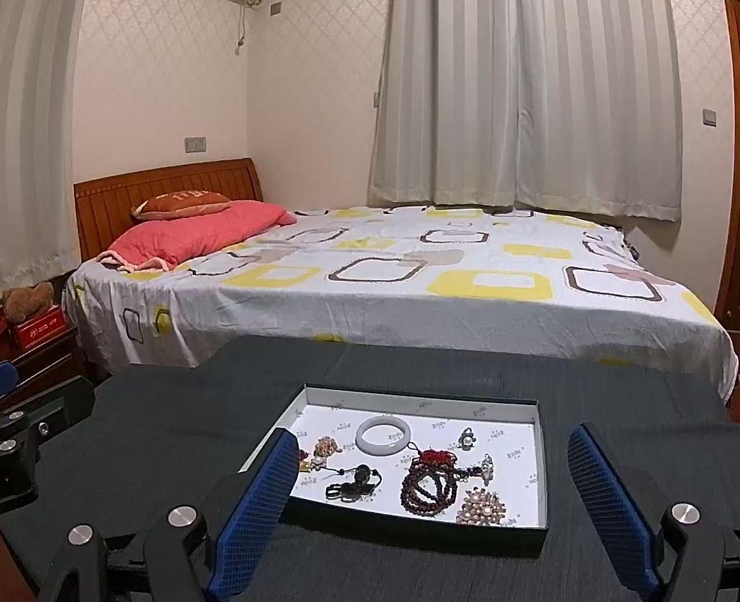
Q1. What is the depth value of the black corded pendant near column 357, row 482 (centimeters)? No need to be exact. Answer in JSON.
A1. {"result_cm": 40}

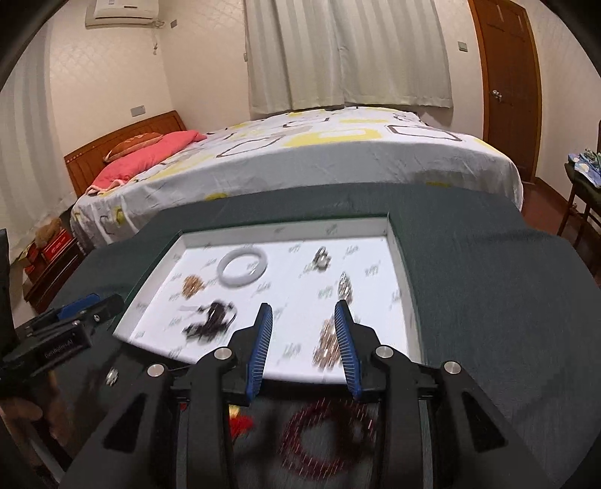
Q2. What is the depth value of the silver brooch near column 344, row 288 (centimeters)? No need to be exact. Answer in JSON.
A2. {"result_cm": 24}

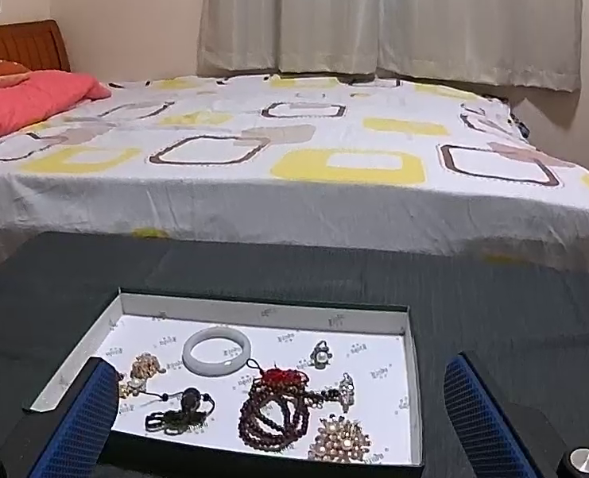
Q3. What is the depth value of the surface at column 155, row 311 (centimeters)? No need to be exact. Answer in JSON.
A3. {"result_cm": 54}

